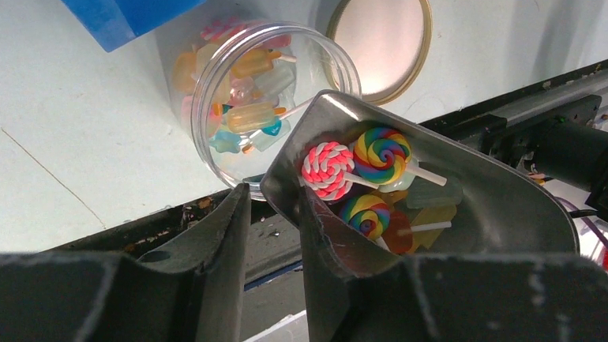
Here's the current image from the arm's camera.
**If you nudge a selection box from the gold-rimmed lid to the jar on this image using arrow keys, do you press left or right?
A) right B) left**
B

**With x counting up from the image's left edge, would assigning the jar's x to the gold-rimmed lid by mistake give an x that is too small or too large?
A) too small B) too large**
A

